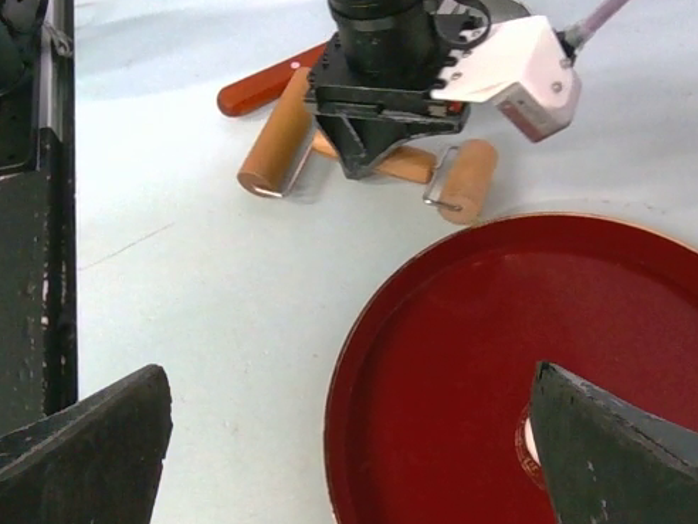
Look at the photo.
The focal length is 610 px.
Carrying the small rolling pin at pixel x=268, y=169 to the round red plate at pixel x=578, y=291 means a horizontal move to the right in the frame.
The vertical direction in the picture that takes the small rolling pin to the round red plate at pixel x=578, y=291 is down.
